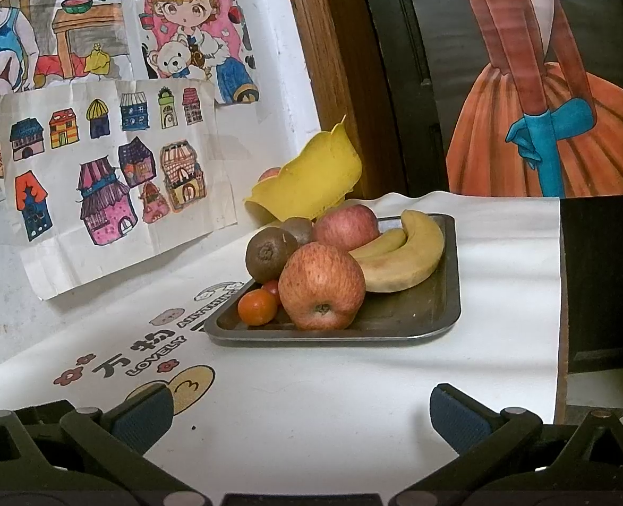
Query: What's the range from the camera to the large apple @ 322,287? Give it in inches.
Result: approx. 10.7 inches
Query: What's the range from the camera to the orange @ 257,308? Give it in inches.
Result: approx. 12.8 inches
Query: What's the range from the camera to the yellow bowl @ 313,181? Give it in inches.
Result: approx. 23.3 inches
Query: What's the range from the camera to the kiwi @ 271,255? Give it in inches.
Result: approx. 14.4 inches
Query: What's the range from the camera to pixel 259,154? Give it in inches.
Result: approx. 29.3 inches
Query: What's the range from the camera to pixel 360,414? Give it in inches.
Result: approx. 7.9 inches
